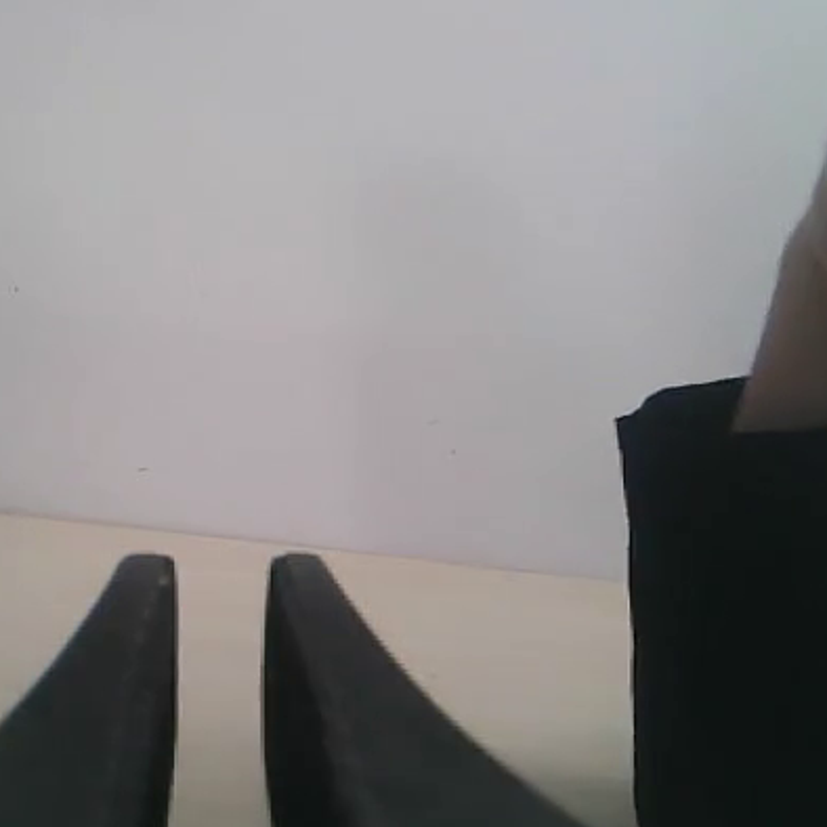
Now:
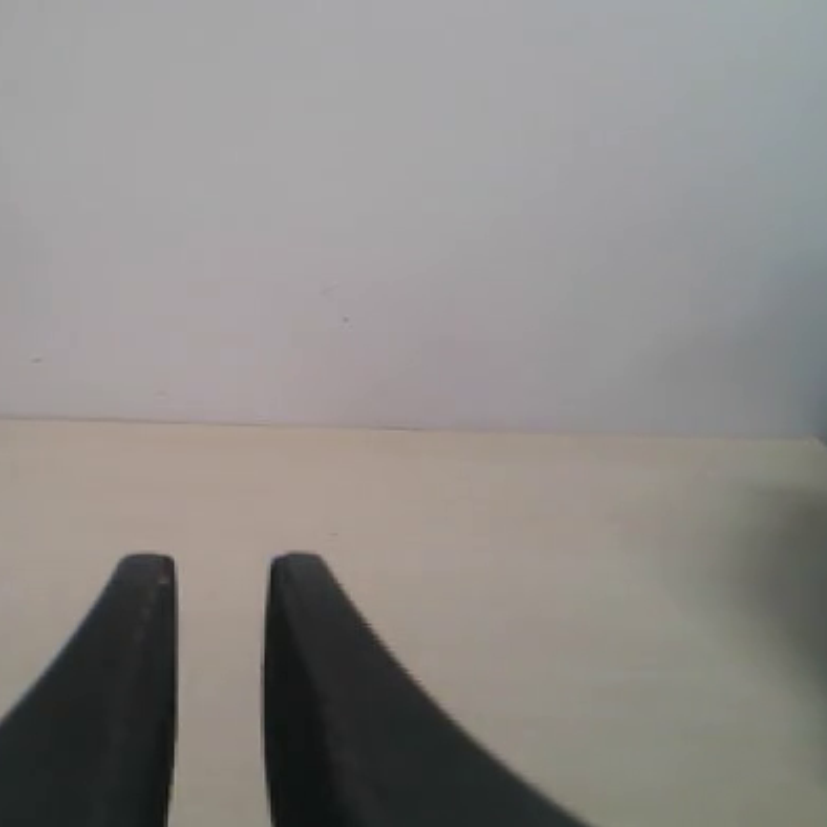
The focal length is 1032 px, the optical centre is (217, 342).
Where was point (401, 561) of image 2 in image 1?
[506, 712]
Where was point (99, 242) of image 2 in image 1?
[216, 359]
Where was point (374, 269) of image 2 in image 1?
[488, 405]
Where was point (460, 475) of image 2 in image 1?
[570, 625]
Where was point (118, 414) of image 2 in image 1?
[220, 529]
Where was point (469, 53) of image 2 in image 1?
[596, 200]
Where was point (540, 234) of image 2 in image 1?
[663, 382]
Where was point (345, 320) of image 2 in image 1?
[455, 453]
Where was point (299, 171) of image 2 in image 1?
[417, 303]
